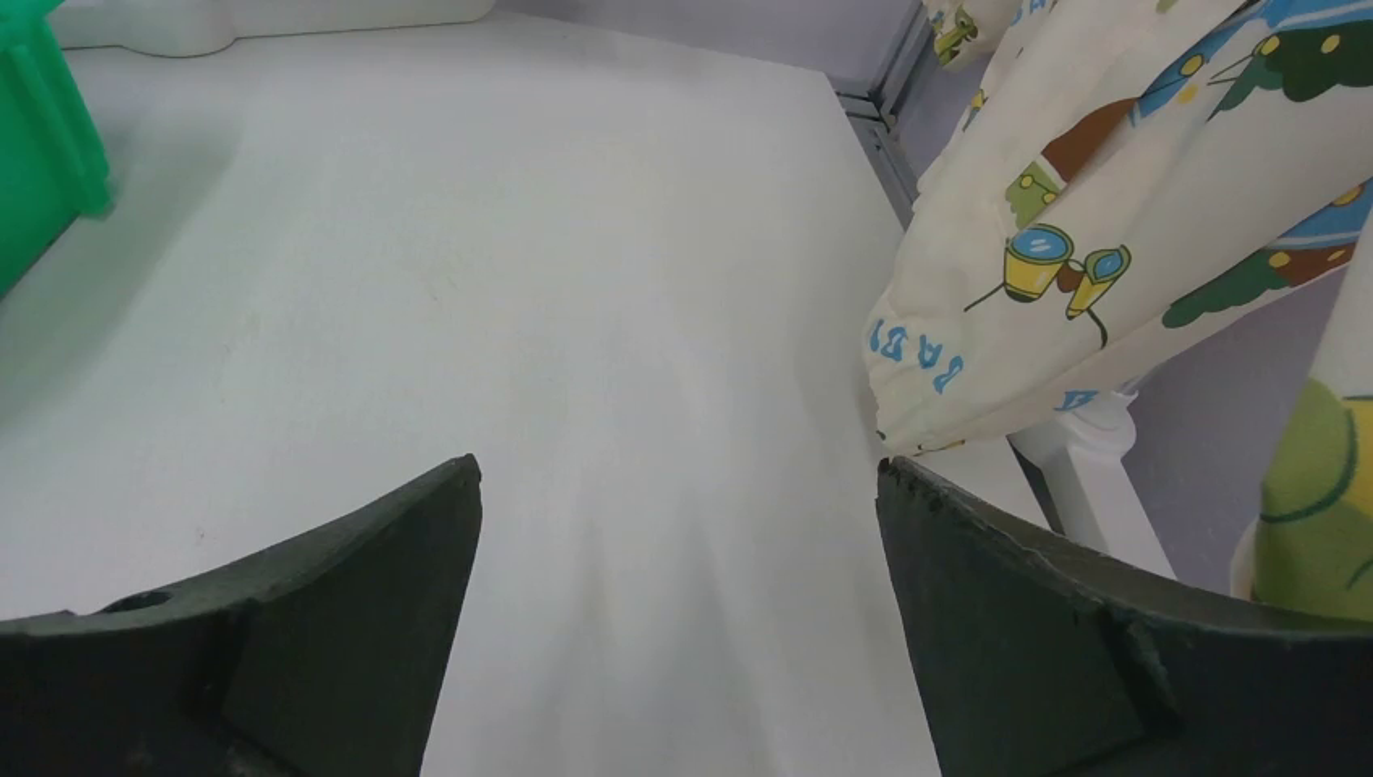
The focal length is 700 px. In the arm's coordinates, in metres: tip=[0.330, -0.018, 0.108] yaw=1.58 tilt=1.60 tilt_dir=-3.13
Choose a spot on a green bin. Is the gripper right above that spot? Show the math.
Green bin: pixel (54, 169)
Spot straight below the gripper: (598, 643)
Offset right in the image ≈ -0.218 m
Offset up in the image ≈ 0.144 m
Image right, in the arm's axes = (cos(yaw), sin(yaw)) = (cos(1.58), sin(1.58)) = (-0.009, 1.000)
Image up, in the arm's axes = (-sin(yaw), cos(yaw)) = (-1.000, -0.009)
Move = offset right × image right + offset up × image up = -0.218 × (-0.009, 1.000) + 0.144 × (-1.000, -0.009) = (-0.142, -0.219) m
New position = tip + move = (0.330, -0.018) + (-0.142, -0.219) = (0.188, -0.237) m
Distance to move = √((-0.142)² + (-0.219)²) = 0.261 m
Lined up (within 0.02 m)? 0.261 ≥ 0.02, so no
